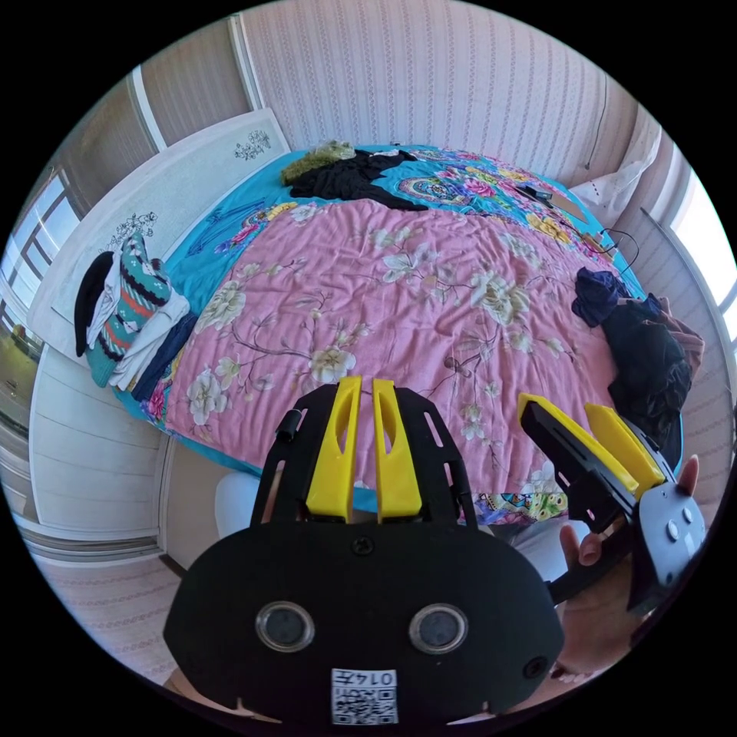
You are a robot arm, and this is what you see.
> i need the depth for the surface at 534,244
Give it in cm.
54.2
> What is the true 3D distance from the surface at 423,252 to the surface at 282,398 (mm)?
512
